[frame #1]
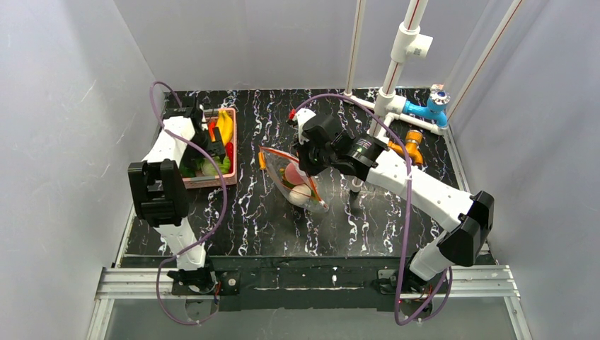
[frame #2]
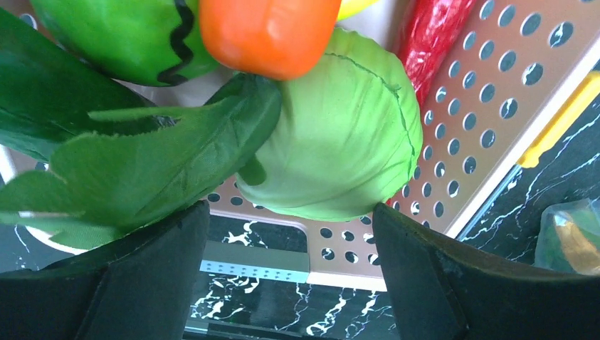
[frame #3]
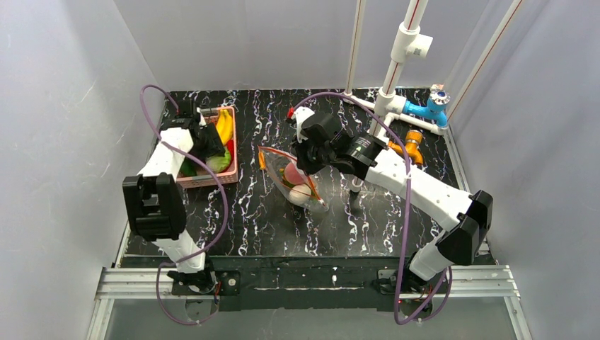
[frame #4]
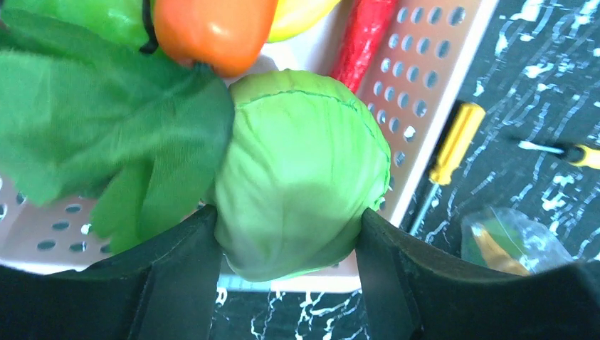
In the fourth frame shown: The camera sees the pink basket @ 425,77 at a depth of 16 cm.
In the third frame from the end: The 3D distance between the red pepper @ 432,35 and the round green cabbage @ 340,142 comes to 8 cm.
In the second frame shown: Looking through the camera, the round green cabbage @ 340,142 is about 12 cm away.
